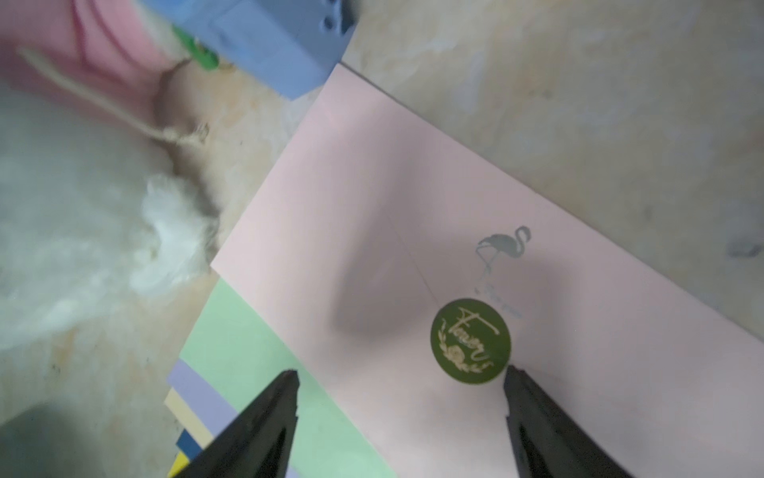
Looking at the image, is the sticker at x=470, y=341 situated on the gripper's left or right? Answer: right
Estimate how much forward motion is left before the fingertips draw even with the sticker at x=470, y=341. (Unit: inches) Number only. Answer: 0.5
